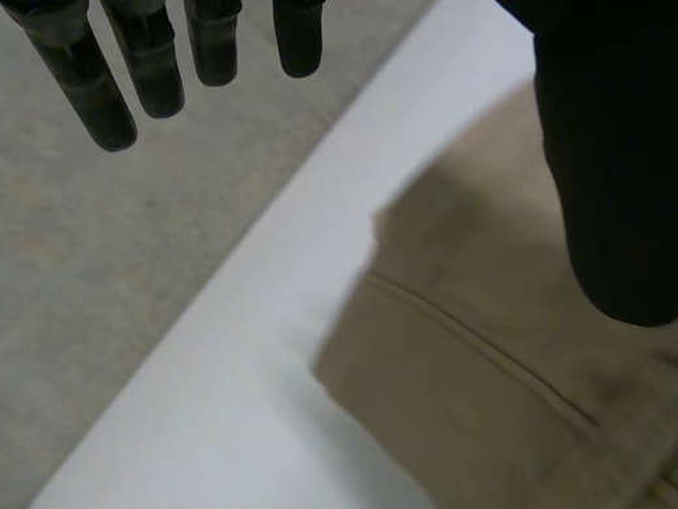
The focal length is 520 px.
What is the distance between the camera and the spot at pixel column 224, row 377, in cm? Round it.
40
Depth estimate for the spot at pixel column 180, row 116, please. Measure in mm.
526
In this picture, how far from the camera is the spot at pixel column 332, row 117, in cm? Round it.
60
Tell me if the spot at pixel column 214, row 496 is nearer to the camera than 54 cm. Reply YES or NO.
YES.
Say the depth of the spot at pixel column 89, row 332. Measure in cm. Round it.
51
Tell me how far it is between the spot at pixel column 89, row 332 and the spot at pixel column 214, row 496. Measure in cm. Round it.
27
